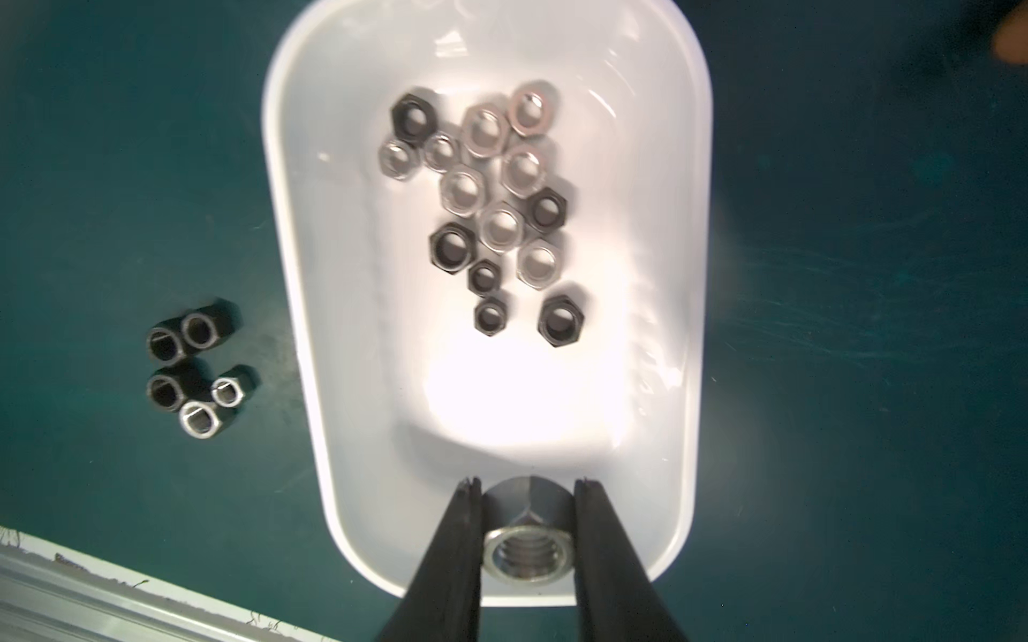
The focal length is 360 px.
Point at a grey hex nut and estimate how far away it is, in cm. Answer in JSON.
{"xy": [451, 242], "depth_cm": 19.7}
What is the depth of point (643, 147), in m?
0.170
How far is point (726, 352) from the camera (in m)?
0.209
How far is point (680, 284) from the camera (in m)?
0.159
